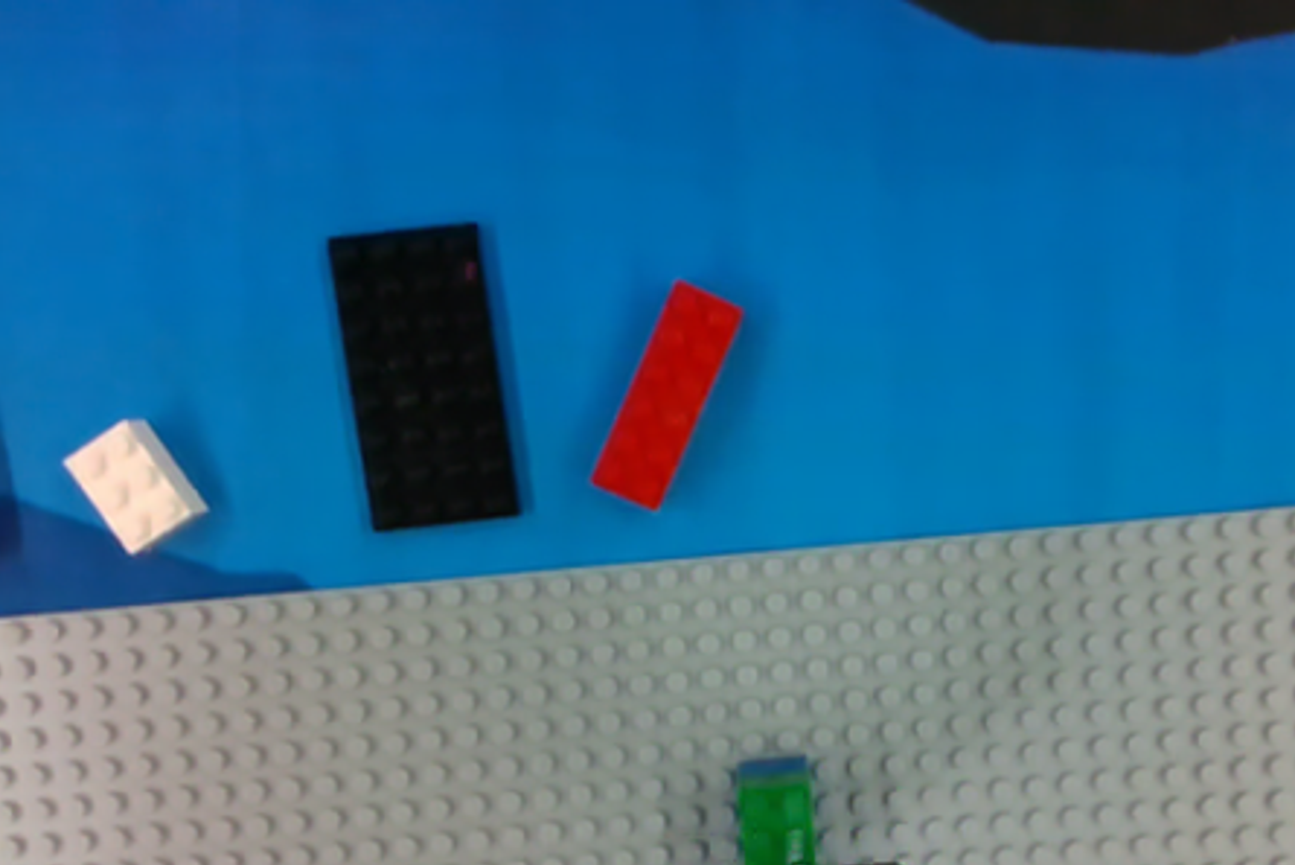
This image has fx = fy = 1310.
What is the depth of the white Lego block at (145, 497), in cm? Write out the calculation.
Actual span: about 2.4 cm
Edge pixels: (101, 437), (171, 534)
Span in pixels = sqrt((171 - 101)^2 + (534 - 437)^2) = 120 px
Depth = focal length * actual span / span in pixels = 1310 * 2.4 / 120 = 26.2 cm
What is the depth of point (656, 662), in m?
0.296
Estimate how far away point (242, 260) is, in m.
0.283
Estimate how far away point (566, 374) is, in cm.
28.9
